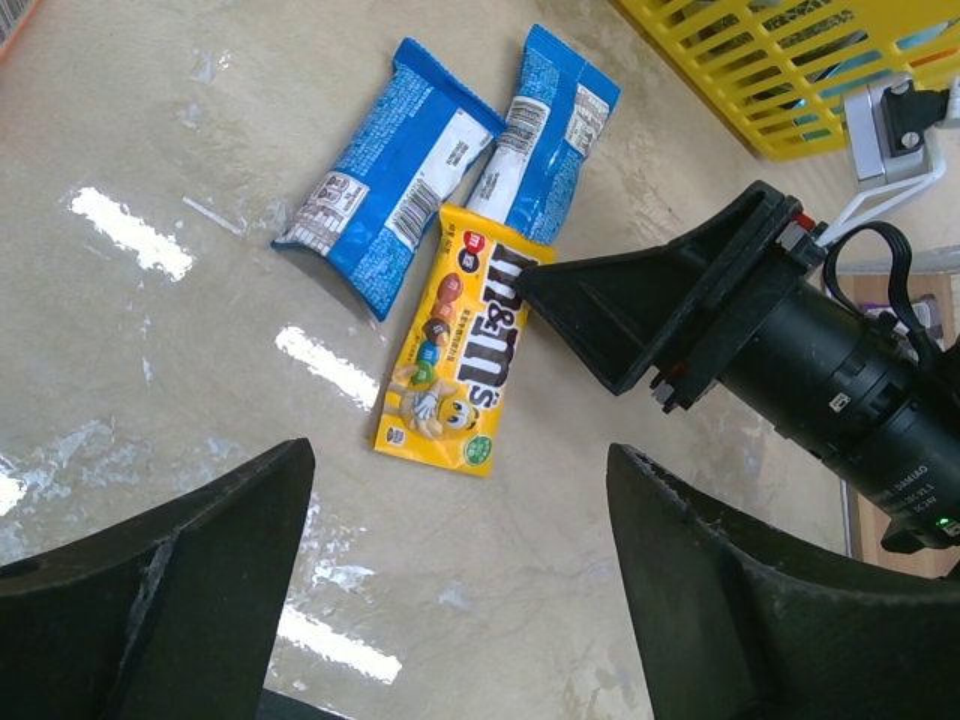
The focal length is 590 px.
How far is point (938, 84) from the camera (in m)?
0.31
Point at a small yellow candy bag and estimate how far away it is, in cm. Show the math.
Pixel: (447, 381)
Endpoints: (428, 462), (499, 224)
Apparent size = √((499 − 428)² + (462 − 224)²) = 248 px
Physical size ≈ 12.2 cm
Distance = focal length × physical size ÷ apparent size = 590 × 12.2 ÷ 248 = 29.0 cm
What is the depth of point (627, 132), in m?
0.37
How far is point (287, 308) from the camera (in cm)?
26.3
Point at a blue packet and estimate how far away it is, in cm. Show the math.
Pixel: (428, 128)
Endpoints: (346, 147), (438, 207)
Apparent size = √((438 − 346)² + (207 − 147)²) = 110 px
Physical size ≈ 4.9 cm
Distance = focal length × physical size ÷ apparent size = 590 × 4.9 ÷ 110 = 26.3 cm
